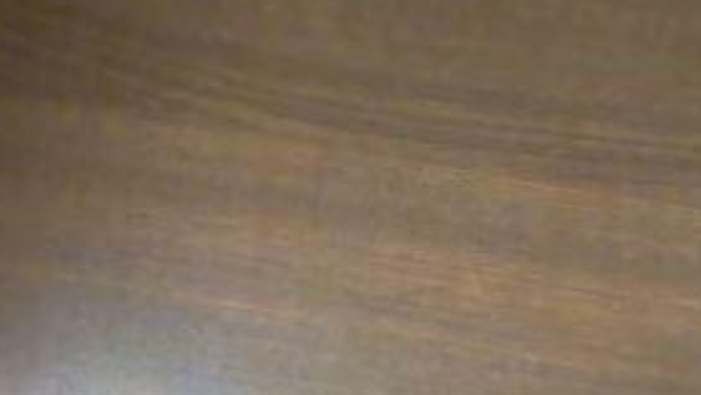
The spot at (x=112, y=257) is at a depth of 50.5 cm.
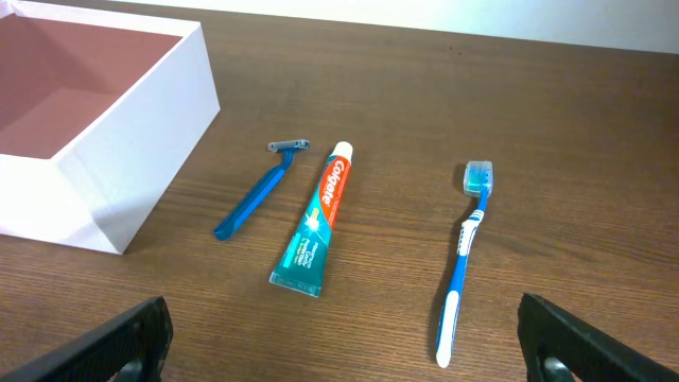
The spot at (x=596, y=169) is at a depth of 33.7 cm.
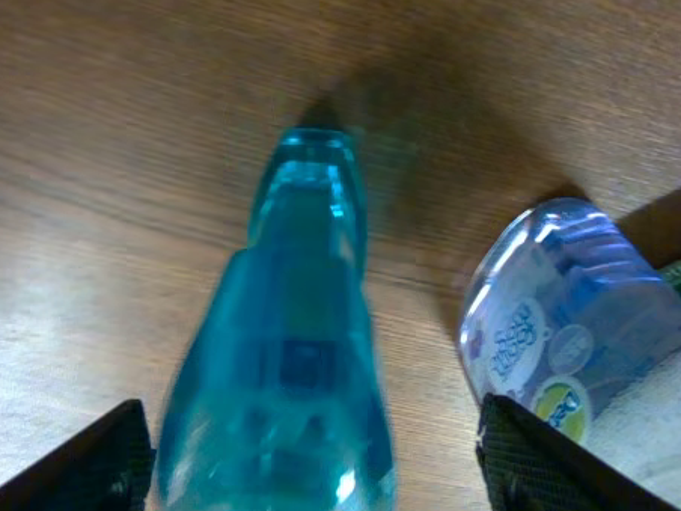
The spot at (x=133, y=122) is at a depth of 17.9 cm.
